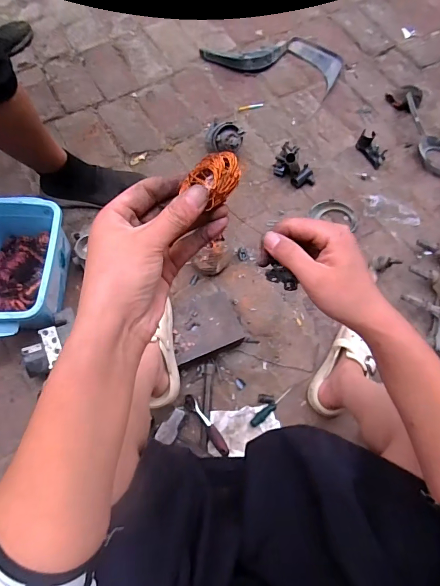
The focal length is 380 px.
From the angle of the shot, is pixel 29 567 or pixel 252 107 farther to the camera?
pixel 252 107

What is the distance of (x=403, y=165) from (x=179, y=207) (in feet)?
3.14

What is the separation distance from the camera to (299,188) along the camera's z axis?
99.2 cm

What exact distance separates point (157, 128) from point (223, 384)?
708 mm

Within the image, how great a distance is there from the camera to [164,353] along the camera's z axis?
0.72 meters

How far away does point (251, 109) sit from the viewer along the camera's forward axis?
107.4 cm

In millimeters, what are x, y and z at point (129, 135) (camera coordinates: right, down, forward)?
(-247, -431, 1026)

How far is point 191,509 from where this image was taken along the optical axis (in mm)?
420

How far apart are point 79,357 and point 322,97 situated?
1099 millimetres

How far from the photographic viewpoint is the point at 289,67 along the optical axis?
1.11 metres

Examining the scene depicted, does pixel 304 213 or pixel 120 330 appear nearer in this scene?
pixel 120 330

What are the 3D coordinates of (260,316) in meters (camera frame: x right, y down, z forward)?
(0.095, 0.056, 0.883)

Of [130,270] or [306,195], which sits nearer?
[130,270]

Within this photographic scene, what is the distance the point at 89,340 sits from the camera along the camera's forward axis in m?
0.24

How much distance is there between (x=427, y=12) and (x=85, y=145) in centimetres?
113.0

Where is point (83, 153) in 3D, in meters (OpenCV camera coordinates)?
(-0.365, -0.373, 1.008)

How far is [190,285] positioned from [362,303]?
623 millimetres

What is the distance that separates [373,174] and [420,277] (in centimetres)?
31.5

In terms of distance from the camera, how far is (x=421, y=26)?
1159mm

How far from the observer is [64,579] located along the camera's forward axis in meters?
0.24

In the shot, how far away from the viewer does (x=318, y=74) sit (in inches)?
43.27

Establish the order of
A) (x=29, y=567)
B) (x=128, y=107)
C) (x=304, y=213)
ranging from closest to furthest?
(x=29, y=567) < (x=304, y=213) < (x=128, y=107)

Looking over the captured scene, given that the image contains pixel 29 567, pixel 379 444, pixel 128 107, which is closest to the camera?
pixel 29 567
